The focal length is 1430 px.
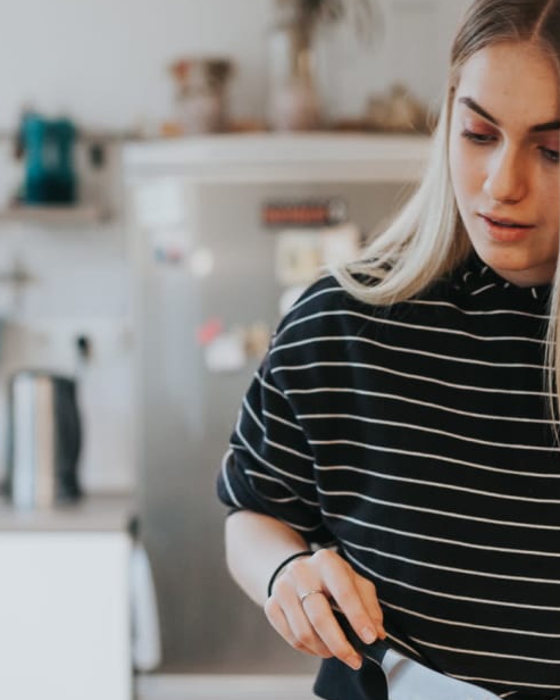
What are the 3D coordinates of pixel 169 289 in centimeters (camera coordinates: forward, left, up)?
(314, 24, 13)

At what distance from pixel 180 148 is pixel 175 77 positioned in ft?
1.05

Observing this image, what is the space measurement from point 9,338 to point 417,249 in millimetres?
2398

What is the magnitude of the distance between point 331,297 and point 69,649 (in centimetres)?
180

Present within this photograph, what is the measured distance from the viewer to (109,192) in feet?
11.9

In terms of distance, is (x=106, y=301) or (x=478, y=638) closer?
(x=478, y=638)

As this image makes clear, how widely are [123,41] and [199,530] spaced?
4.21ft

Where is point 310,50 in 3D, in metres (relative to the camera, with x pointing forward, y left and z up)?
(3.36, -0.07, 0.69)

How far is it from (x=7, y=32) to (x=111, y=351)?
835 millimetres

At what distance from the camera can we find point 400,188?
3.09 meters

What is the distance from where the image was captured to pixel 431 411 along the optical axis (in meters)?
1.31

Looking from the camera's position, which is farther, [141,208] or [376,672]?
[141,208]

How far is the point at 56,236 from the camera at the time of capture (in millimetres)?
3628

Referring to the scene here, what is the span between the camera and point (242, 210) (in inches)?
123

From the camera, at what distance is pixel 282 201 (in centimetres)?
310

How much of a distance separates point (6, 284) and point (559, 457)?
100 inches

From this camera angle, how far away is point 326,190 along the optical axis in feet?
10.2

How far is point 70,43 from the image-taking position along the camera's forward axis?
3.63m

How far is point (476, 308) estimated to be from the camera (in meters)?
1.35

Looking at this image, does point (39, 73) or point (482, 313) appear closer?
point (482, 313)

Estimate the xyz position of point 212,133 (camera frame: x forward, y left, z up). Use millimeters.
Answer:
(3281, 151, 490)
